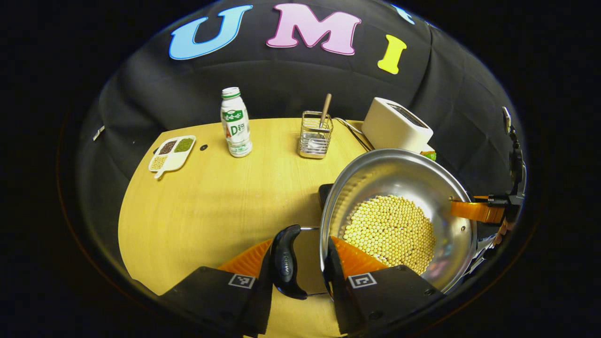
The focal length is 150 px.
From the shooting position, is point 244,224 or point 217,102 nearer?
point 244,224

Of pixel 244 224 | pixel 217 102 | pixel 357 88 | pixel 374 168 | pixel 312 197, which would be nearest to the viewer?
pixel 374 168

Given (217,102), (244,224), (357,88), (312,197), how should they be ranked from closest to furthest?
(244,224), (312,197), (217,102), (357,88)

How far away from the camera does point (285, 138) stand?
1.523 feet

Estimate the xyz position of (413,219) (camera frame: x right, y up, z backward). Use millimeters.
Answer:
(190, -91, -187)

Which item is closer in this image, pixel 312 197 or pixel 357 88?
pixel 312 197

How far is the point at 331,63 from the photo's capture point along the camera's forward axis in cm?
44.5

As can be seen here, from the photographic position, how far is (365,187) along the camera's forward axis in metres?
0.202

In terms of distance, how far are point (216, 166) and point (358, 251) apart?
38.4cm

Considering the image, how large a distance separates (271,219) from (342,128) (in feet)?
1.487

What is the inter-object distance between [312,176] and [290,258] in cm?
27.4

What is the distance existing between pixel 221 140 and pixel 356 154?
0.434 metres

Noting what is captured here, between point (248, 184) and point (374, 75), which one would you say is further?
point (374, 75)

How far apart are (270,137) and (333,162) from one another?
0.703ft

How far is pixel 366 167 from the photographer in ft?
0.602

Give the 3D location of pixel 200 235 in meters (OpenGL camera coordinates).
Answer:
(-0.200, -0.144, -0.229)

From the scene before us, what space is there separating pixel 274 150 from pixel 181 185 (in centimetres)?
28.3

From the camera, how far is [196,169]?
0.344 metres

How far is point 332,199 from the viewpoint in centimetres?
13.7

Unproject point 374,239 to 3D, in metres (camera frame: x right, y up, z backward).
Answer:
(0.102, -0.104, -0.169)

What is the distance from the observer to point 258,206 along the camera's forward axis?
0.294m

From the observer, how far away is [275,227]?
0.267 meters

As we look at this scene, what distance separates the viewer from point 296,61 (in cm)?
41.7
